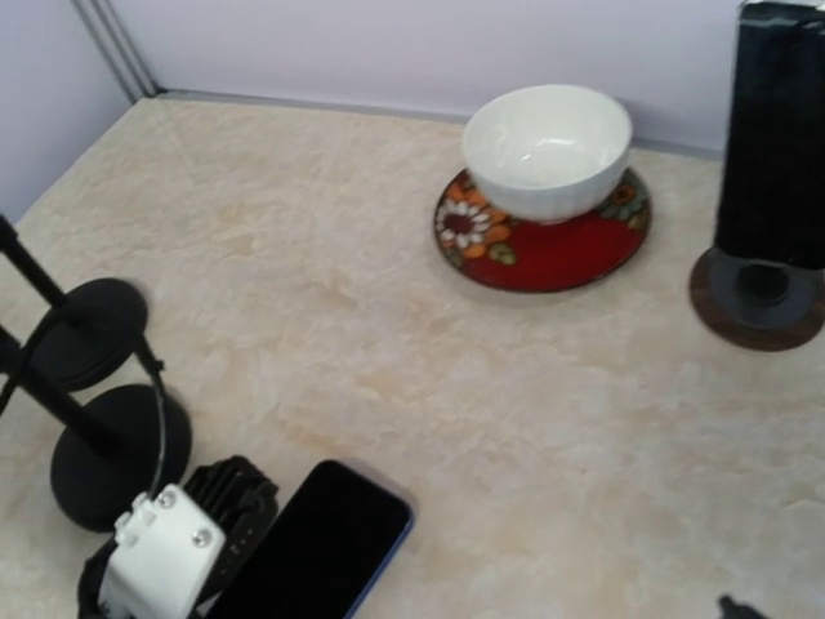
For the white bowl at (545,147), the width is 11.7 cm.
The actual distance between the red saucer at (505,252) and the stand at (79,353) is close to 34.6 cm.
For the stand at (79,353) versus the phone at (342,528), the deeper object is the stand.
